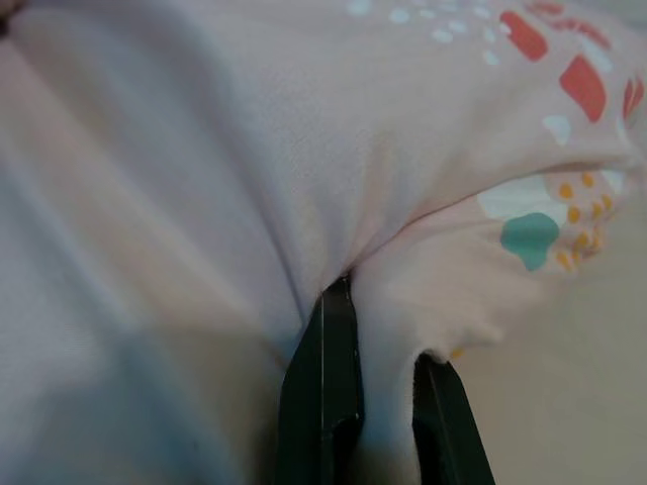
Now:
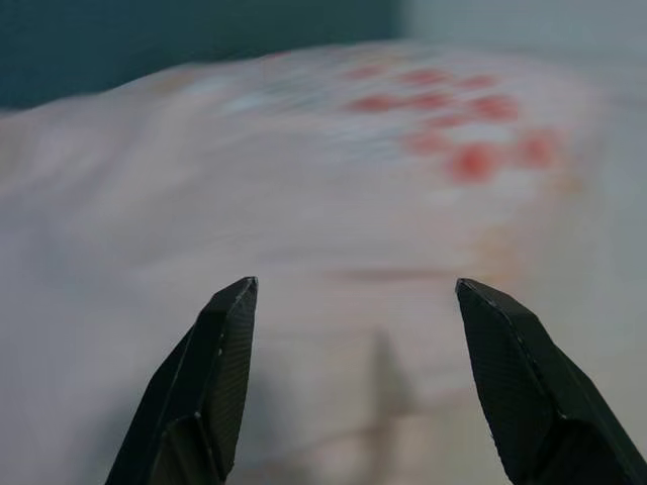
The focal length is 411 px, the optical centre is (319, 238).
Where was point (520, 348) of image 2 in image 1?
on the gripper
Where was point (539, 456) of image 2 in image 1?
on the gripper
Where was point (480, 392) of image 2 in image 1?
on the gripper
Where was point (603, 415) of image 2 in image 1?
on the gripper
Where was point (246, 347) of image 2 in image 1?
on the gripper
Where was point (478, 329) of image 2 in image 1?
on the gripper
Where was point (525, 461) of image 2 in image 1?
on the gripper
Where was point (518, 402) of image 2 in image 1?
on the gripper
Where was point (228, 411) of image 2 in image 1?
on the gripper
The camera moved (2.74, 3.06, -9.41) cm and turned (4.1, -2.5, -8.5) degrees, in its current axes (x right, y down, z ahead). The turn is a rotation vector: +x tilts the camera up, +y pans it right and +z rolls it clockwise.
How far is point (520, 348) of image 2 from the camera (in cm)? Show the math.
Match in image 1: it moves with the camera, so can't triangulate
Depth ≈ 7.8 cm
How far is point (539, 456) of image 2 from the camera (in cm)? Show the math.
Match in image 1: it moves with the camera, so can't triangulate
Depth ≈ 7.2 cm
